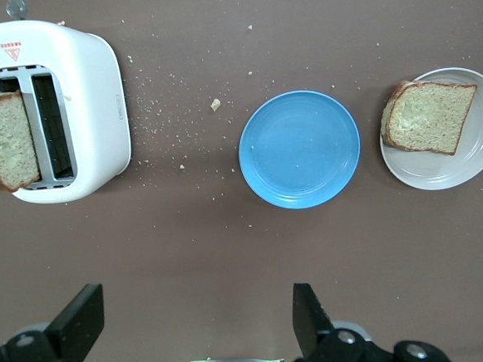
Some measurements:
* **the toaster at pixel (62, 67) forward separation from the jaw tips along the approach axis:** 22 cm
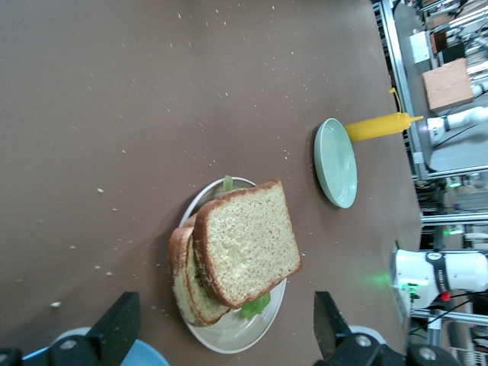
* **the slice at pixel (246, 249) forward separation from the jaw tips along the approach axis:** 13 cm
